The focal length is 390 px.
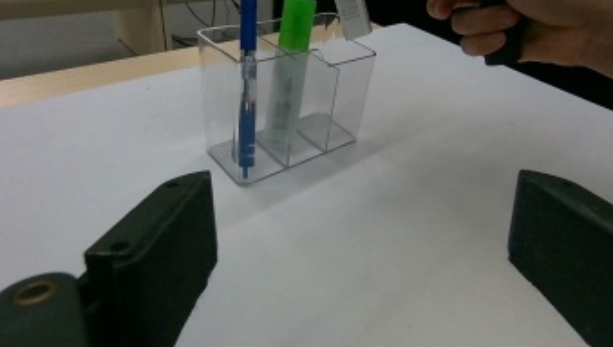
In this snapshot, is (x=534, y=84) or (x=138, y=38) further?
(x=138, y=38)

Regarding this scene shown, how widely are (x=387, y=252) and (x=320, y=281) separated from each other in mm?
53

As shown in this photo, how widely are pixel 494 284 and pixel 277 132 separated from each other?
7.07 inches

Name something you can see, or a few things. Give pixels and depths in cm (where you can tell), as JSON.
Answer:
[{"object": "clear three-compartment holder", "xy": [311, 120]}, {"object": "blue pen", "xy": [246, 65], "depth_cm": 23.9}, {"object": "green marker", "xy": [290, 47]}, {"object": "upright white tube", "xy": [348, 4], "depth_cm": 28.1}]

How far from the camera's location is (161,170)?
304 mm

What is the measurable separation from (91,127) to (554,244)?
353 millimetres

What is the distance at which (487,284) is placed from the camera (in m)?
0.25

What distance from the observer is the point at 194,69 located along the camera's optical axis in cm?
44.5

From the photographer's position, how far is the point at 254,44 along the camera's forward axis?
0.28 m

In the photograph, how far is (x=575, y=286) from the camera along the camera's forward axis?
3.02 inches

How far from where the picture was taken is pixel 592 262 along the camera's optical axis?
7.2cm

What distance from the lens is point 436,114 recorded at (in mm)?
419

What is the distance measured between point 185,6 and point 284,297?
2.21m

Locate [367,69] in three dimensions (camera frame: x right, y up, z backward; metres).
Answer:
(0.049, 0.083, -0.308)

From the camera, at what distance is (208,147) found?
0.32m

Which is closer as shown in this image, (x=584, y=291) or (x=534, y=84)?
(x=584, y=291)

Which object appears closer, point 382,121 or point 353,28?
point 353,28

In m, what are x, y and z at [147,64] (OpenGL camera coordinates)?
(-0.194, 0.134, -0.487)
